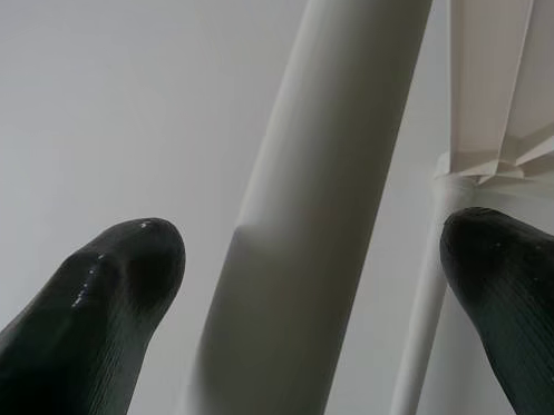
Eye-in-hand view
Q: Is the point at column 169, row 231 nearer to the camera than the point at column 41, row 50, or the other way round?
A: The point at column 169, row 231
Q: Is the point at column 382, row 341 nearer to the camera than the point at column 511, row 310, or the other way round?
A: The point at column 511, row 310
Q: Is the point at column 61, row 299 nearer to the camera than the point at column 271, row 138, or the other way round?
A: The point at column 61, row 299
